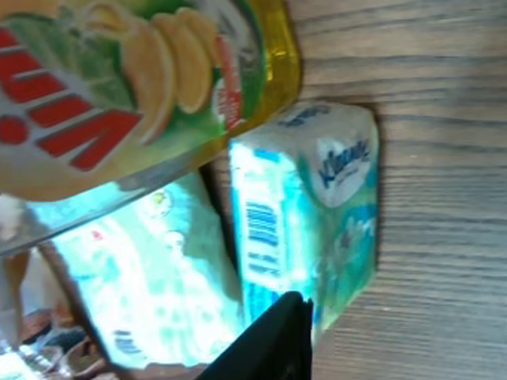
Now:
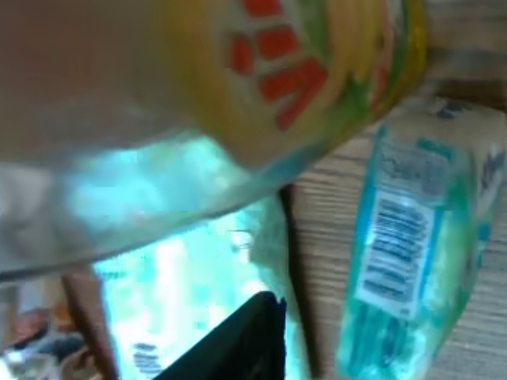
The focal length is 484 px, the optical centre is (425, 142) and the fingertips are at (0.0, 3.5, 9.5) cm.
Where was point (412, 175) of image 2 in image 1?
[257, 178]
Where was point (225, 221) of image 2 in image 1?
[157, 225]
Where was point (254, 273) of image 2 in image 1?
[189, 265]
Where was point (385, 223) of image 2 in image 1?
[253, 217]
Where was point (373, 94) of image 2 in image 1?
[226, 114]
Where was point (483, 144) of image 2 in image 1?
[316, 144]
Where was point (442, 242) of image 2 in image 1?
[293, 228]
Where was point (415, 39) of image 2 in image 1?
[279, 57]
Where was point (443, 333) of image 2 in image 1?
[318, 298]
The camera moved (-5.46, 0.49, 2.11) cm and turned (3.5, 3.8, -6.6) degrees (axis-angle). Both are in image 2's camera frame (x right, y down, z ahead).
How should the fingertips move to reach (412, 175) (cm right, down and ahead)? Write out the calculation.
Same point in image 1: (257, 178)
Lens distortion: small
Corrected for the turn = (257, 178) rotated by (-3.5, -3.8, 6.6) degrees = (214, 187)
Disparity in x = 214 - 412 = -198 px
Pixels from centre = 214 - 425 = -211 px
Depth = (focal length * move right - pixels from centre * move ahead) / disparity = (484 * (-5.46) - (-211) * 2.11) / (-198) = (-2642.64 - (-445.21)) / (-198) = -2197.43 / (-198) = 11.1 cm
Right of the camera = (x - centre x) * depth / focal length = (412 - 425) * 11.1 / 484 = -0.3 cm
Down from the camera = (y - centre y) * depth / focal length = (175 - 142) * 11.1 / 484 = 0.8 cm
From the fingertips = (right, down, depth) - fingertips = (-0.3, 0.8, 11.1) - (0.0, 3.5, 9.5) = (-0.3, -2.7, 1.6) cm
Would the fingertips close on that exact spot? no
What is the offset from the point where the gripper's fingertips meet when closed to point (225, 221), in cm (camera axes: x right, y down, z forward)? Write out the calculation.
Same point in image 1: (157, 225)
Lens distortion: small
Corrected for the turn = (157, 225) rotated by (-3.5, -3.8, 6.6) degrees = (100, 225)
Disparity in x = 100 - 225 = -125 px
Pixels from centre = 100 - 425 = -325 px
Depth = (focal length * move right - pixels from centre * move ahead) / disparity = (484 * (-5.46) - (-325) * 2.11) / (-125) = (-2642.64 - (-685.75)) / (-125) = -1956.89 / (-125) = 15.7 cm
Right of the camera = (x - centre x) * depth / focal length = (225 - 425) * 15.7 / 484 = -6.5 cm
Down from the camera = (y - centre y) * depth / focal length = (221 - 142) * 15.7 / 484 = 2.6 cm
From the fingertips = (right, down, depth) - fingertips = (-6.5, 2.6, 15.7) - (0.0, 3.5, 9.5) = (-6.5, -0.9, 6.2) cm
Would the fingertips close on that exact spot? no
